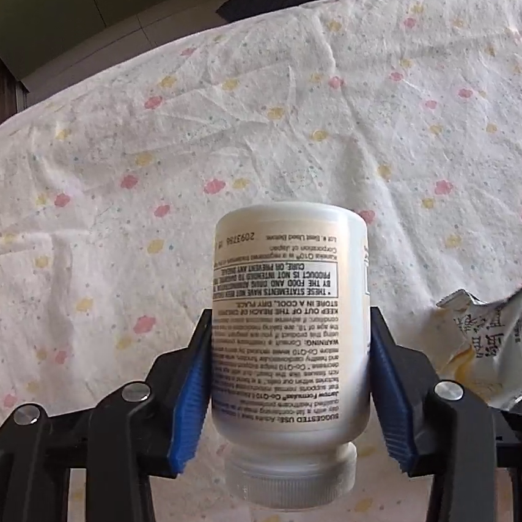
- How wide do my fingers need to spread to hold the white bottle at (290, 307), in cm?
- Around 4.2 cm.
